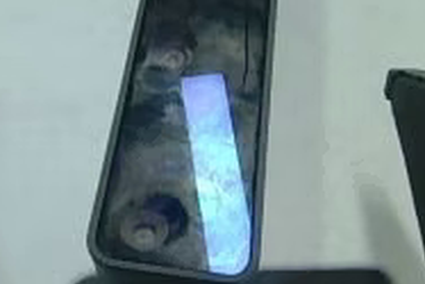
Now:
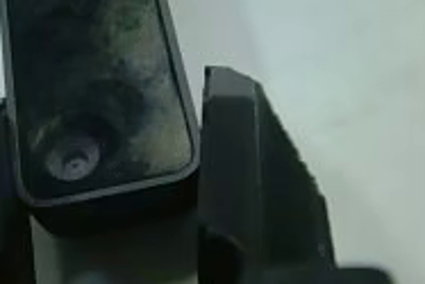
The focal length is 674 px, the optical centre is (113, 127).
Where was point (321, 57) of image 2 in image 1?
out of view
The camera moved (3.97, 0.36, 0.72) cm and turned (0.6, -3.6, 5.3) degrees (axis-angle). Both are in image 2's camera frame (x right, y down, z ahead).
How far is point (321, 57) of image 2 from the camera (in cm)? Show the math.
Same point in image 1: out of view, so can't triangulate
Depth by eye ≈ 12.6 cm
